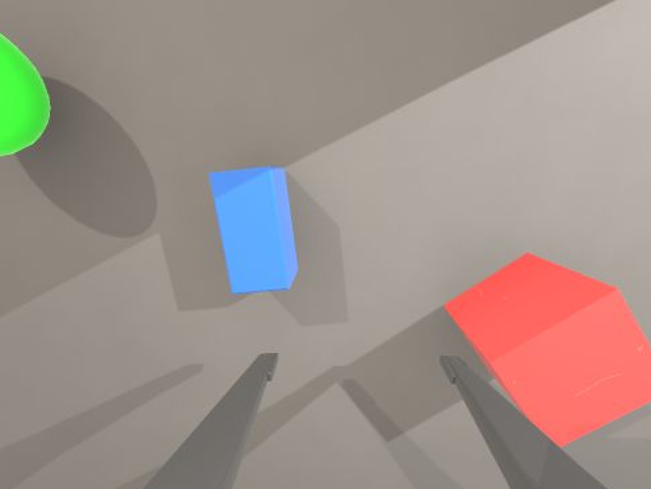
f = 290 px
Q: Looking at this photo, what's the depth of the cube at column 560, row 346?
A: 4.4 in
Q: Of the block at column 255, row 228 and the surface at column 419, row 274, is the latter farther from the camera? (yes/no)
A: Yes
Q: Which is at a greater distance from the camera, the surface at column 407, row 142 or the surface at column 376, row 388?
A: The surface at column 376, row 388
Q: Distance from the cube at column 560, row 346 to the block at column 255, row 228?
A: 5.2 in
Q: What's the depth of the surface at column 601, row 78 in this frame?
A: 5.4 in
